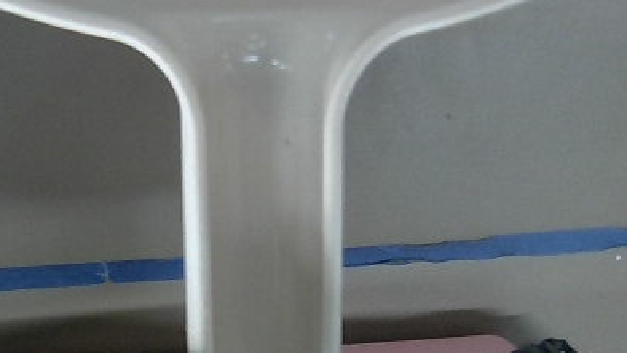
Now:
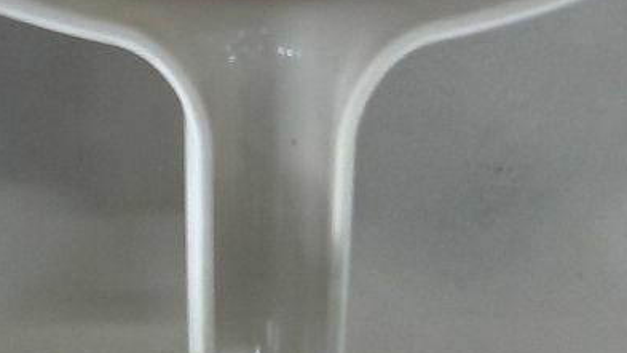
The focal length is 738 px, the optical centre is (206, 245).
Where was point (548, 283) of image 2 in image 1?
[425, 132]
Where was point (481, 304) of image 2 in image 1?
[369, 157]
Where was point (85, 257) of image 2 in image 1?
[16, 137]
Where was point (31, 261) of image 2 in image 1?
out of view
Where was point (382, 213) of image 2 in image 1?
hidden
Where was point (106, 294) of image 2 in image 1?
[39, 171]
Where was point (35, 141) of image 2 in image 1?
out of view
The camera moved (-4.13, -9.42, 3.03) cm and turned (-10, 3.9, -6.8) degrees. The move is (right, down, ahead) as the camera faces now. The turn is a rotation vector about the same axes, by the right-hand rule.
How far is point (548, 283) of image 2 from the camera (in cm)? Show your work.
In image 1: (425, 132)
Lens distortion: small
With the camera's turn undone = (425, 132) rotated by (10, -3.9, 6.8) degrees = (399, 24)
Shift in y = 24 − 283 = -259 px
Pixels from centre = 24 − 245 = -221 px
Depth = (focal length × move down − pixels from centre × move ahead) / shift = (738 × (-9.42) − (-221) × 3.03) / (-259) = (-6951.96 − (-669.63)) / (-259) = -6282.33 / (-259) = 24.3 cm
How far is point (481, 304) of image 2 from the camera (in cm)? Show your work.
In image 1: (369, 157)
Lens distortion: small
With the camera's turn undone = (369, 157) rotated by (10, -3.9, 6.8) degrees = (339, 42)
Shift in y = 42 − 304 = -262 px
Pixels from centre = 42 − 245 = -203 px
Depth = (focal length × move down − pixels from centre × move ahead) / shift = (738 × (-9.42) − (-203) × 3.03) / (-262) = (-6951.96 − (-615.09)) / (-262) = -6336.87 / (-262) = 24.2 cm
